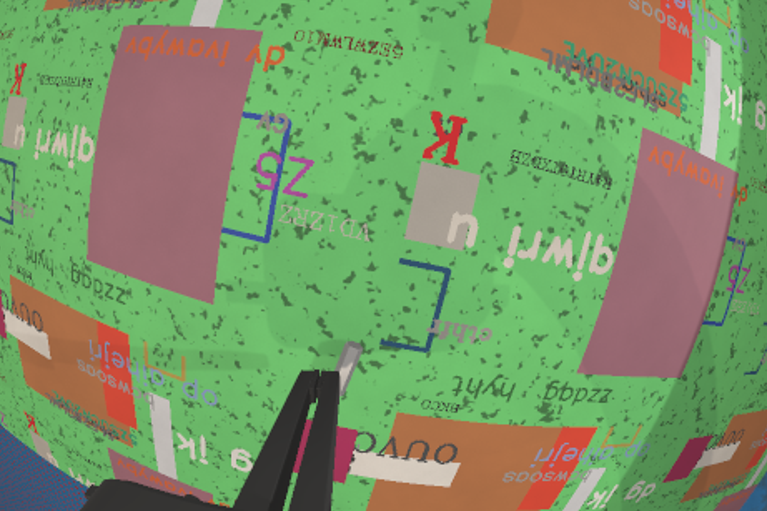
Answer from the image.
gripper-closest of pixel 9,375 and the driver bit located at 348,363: the driver bit located at 348,363
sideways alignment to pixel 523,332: right: 10 cm
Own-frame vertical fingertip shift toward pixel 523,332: up
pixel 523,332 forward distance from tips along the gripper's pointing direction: 2 cm
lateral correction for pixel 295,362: left
